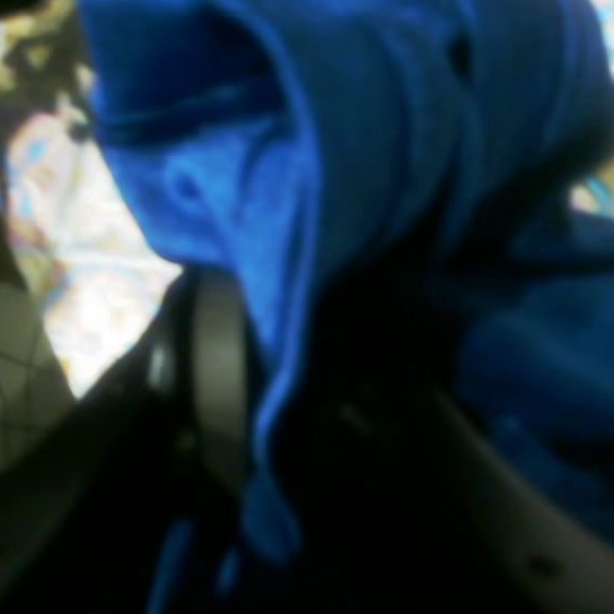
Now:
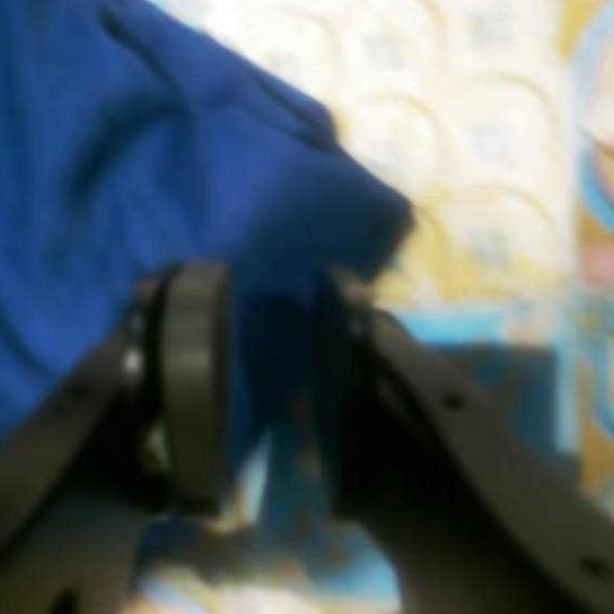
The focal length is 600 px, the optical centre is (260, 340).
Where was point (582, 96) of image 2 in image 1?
out of view
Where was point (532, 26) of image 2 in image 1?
out of view
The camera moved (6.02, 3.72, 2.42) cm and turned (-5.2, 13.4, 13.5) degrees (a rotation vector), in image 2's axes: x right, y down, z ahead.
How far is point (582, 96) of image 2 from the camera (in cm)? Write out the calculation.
In image 1: out of view, so can't triangulate
Estimated depth ≈ 15.3 cm
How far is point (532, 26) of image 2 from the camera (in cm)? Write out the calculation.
In image 1: out of view, so can't triangulate
Estimated depth ≈ 15.4 cm
